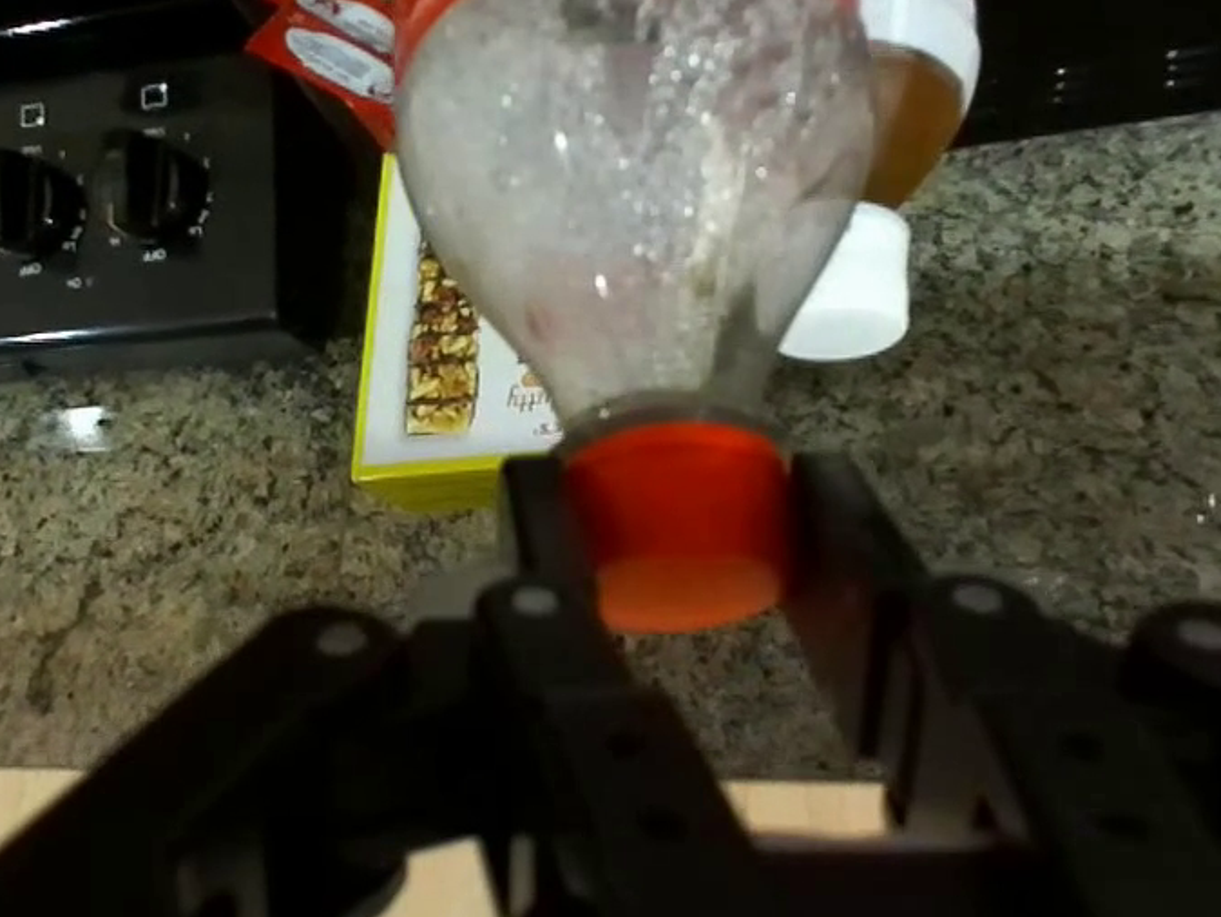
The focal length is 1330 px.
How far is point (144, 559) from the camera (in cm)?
70.2
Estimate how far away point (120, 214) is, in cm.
64.5
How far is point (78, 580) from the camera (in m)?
0.711
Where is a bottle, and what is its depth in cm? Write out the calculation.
Location: (634, 93)
Endpoints: (412, 198), (855, 198)
Span in the image = 855 − 412 = 443 px
True span ≈ 6.1 cm
Distance from the camera = focal length × true span ÷ span in the image = 1330 × 6.1 ÷ 443 = 18.3 cm
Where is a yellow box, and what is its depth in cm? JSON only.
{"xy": [450, 405], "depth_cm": 52.6}
